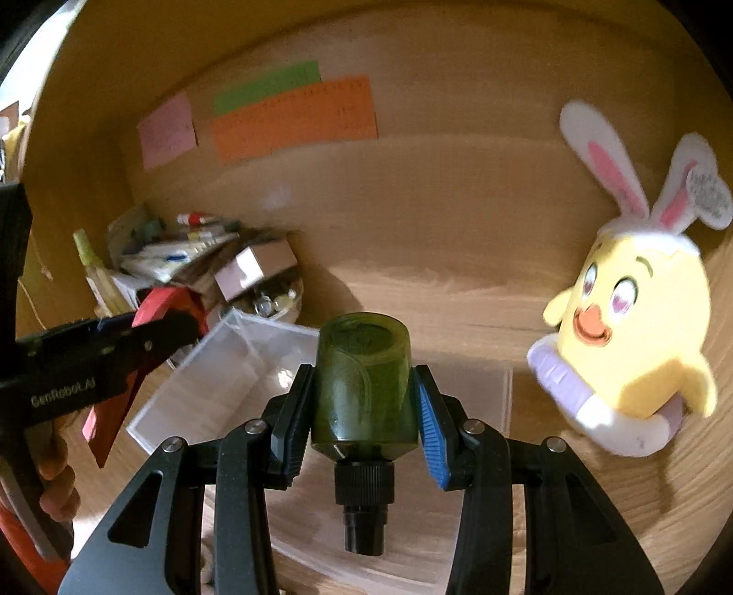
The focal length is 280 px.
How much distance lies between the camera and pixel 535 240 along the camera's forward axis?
0.775 feet

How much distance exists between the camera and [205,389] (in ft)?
0.757

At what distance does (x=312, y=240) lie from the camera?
1.064 ft

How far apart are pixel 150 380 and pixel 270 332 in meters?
0.226

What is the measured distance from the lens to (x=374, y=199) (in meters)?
0.272

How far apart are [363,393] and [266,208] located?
291 millimetres

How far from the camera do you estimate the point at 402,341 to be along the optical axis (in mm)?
109

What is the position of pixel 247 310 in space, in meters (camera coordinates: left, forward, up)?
(0.127, 0.299, -0.007)

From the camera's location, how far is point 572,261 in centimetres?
23.1

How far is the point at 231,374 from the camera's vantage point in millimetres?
262

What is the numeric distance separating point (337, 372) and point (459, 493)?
16.5 cm

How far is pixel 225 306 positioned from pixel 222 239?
82mm

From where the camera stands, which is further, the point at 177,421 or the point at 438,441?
the point at 177,421

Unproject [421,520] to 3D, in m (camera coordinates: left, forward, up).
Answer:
(-0.044, 0.160, -0.160)

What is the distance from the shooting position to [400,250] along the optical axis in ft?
0.970

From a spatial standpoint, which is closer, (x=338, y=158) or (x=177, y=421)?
(x=177, y=421)
